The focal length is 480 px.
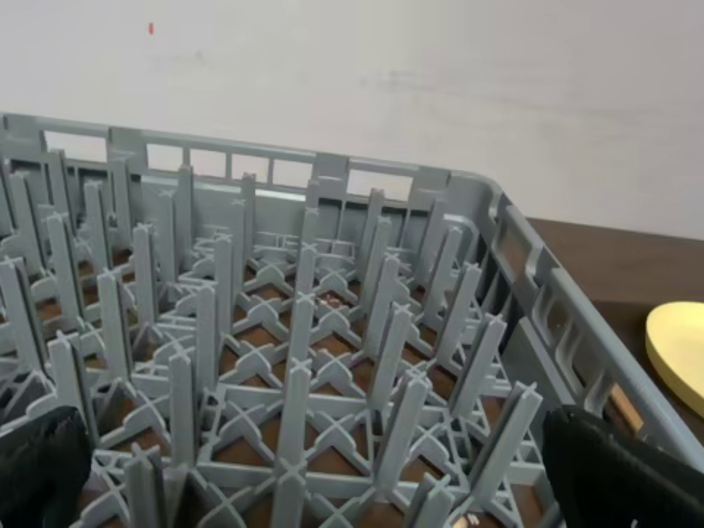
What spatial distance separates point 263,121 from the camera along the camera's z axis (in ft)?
1.851

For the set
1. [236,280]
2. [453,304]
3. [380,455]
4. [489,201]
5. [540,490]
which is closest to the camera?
[380,455]

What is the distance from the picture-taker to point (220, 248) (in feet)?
0.973

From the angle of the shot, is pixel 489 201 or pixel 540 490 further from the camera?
pixel 489 201

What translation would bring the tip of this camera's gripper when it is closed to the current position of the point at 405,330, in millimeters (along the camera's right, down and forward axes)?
(37, 2, 166)

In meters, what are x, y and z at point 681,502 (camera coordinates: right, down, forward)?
(0.042, 0.031, 0.064)

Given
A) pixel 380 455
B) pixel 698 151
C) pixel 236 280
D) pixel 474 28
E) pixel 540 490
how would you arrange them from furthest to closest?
pixel 698 151
pixel 474 28
pixel 236 280
pixel 540 490
pixel 380 455

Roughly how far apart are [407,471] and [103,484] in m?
0.161

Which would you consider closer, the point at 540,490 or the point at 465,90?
the point at 540,490

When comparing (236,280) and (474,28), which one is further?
(474,28)

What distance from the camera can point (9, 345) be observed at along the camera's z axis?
0.934ft

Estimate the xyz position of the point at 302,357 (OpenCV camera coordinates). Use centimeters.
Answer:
(-2.8, 5.3, 26.8)

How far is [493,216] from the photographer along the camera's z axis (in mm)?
420

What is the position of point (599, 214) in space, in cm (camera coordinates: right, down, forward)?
(32.5, -6.5, 65.8)

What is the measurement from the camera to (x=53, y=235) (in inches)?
11.15

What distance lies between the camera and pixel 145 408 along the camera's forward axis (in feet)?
0.843

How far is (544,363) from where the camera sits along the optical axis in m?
0.304

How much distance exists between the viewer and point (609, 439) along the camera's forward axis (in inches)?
3.11

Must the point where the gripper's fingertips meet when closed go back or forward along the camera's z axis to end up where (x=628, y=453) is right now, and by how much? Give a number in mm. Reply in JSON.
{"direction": "back", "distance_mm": 20}

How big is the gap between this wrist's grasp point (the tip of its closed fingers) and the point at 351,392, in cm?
22.1

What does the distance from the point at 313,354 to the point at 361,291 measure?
7.9cm

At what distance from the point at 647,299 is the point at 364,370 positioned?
34.3 centimetres

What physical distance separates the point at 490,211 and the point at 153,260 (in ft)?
0.926

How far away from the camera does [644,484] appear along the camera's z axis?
69mm

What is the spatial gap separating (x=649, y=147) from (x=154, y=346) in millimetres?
616

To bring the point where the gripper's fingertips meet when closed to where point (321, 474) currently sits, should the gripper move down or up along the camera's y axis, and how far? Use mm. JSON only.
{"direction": "down", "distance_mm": 78}

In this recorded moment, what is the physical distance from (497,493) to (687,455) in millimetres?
97
